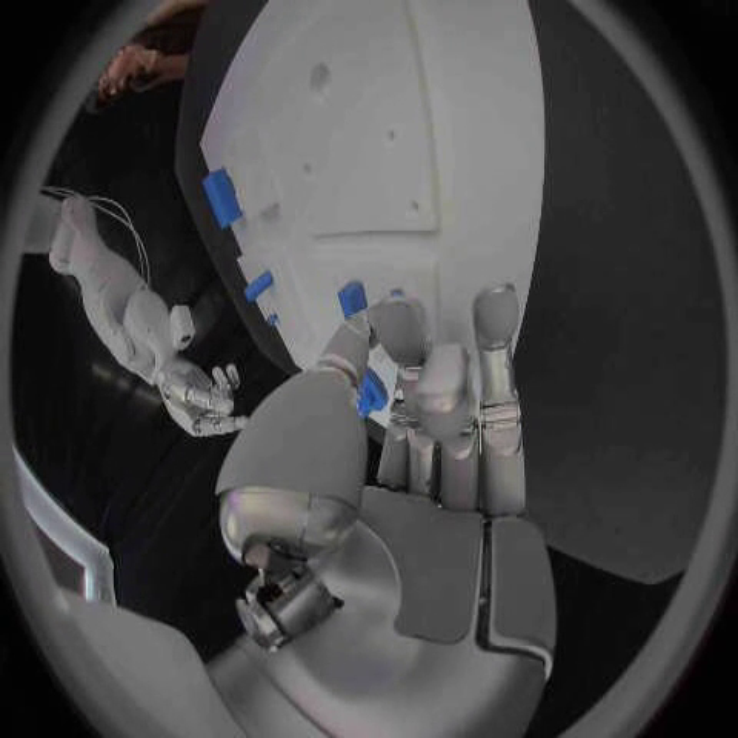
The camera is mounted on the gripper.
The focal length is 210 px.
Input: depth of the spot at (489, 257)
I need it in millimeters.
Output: 93
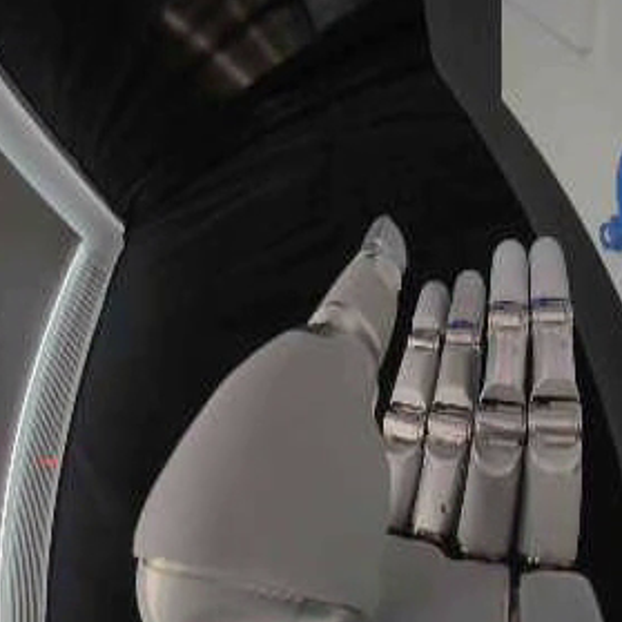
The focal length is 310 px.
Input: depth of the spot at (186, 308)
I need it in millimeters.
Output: 1158
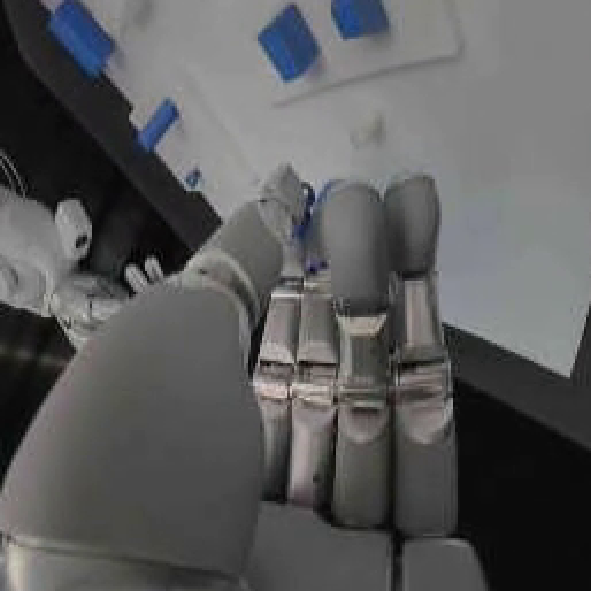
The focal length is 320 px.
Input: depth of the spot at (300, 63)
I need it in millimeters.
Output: 121
